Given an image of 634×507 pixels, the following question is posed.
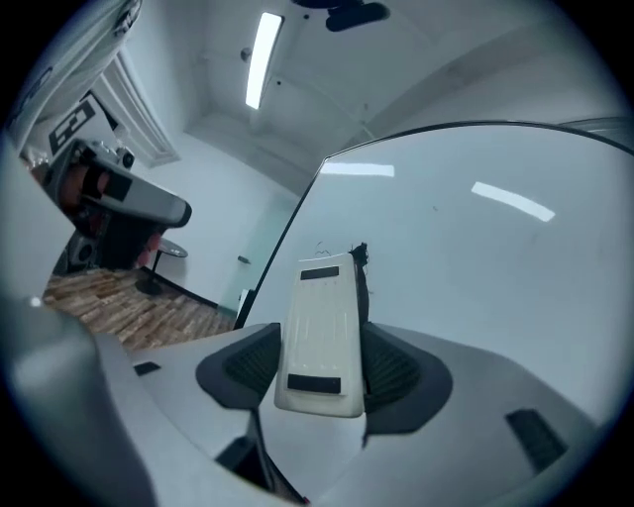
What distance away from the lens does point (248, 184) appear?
2.260 meters

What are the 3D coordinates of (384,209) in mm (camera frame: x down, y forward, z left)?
(-85, 267, -123)

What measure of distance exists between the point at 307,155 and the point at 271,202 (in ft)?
3.949

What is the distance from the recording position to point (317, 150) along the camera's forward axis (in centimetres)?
241.2

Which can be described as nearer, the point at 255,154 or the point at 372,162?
the point at 372,162

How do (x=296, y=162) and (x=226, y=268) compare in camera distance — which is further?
(x=296, y=162)

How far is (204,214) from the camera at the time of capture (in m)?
1.977

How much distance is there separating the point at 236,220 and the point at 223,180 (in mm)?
723

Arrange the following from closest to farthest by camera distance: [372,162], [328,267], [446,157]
[328,267], [446,157], [372,162]

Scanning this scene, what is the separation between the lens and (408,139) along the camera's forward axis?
0.294 metres

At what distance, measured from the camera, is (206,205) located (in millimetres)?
1985

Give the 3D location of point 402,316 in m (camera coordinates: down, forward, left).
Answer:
(0.083, 0.176, -0.109)

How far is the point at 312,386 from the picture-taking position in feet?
0.219

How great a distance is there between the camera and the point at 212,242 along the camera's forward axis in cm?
204.9

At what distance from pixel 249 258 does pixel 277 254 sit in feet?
6.978

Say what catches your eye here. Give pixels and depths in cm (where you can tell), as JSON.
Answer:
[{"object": "board", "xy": [475, 258]}, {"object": "eraser", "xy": [319, 338], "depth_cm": 8.4}, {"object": "faint scribble", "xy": [321, 252], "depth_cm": 33.5}]

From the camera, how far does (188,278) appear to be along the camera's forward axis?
6.206 ft

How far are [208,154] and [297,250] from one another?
9.608ft
